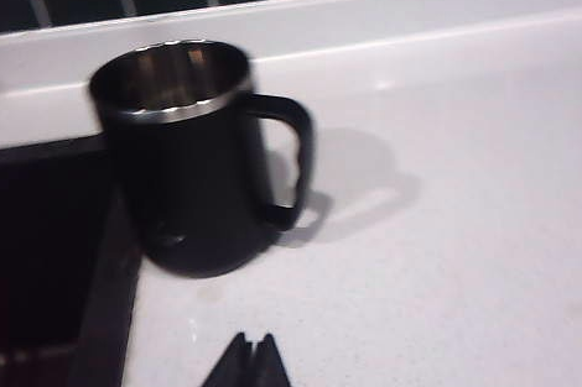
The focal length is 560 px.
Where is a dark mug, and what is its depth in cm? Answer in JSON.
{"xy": [180, 111], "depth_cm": 25.9}
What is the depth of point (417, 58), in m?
0.535
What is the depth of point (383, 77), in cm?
50.9
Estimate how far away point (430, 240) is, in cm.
32.8
